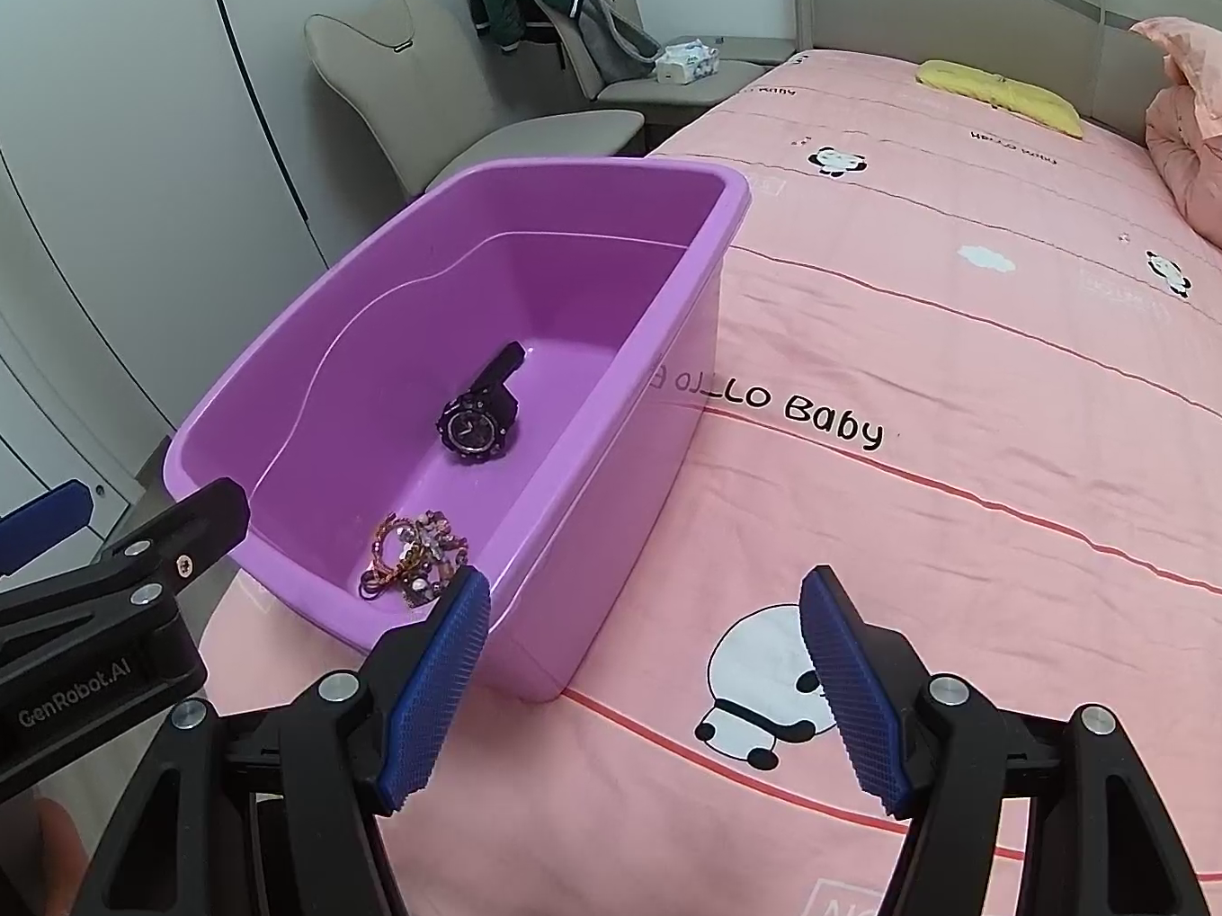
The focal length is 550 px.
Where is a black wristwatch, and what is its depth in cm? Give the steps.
Position in the image: (478, 425)
Edge pixels: (471, 384), (514, 426)
Size in pixels = sqrt((514 - 471)^2 + (426 - 384)^2) = 60 px
Physical size: about 4.8 cm
Distance = focal length * physical size / size in pixels = 550 * 4.8 / 60 = 44.0 cm
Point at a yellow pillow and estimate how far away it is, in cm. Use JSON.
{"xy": [997, 82], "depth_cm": 99.7}
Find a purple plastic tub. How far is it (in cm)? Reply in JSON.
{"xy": [605, 394], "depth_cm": 21.0}
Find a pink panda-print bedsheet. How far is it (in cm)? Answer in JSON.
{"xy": [1002, 465], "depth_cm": 37.7}
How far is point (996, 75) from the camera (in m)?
1.02
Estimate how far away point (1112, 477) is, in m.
0.35
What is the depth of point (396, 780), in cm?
6.2
